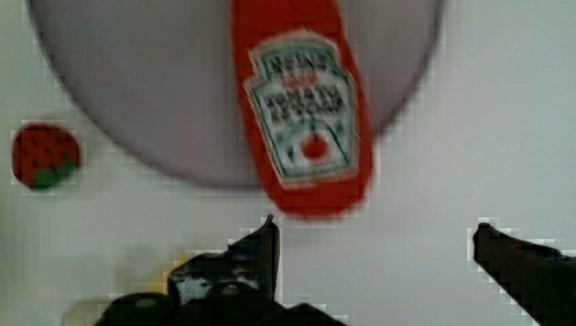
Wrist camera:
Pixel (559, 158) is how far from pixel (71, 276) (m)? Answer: 0.336
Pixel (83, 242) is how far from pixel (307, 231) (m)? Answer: 0.155
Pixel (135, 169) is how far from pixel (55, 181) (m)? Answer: 0.051
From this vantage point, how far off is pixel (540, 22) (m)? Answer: 0.286
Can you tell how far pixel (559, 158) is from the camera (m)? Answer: 0.276
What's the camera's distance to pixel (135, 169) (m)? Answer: 0.293
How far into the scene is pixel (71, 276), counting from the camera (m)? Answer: 0.287
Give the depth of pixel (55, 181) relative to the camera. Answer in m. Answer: 0.281
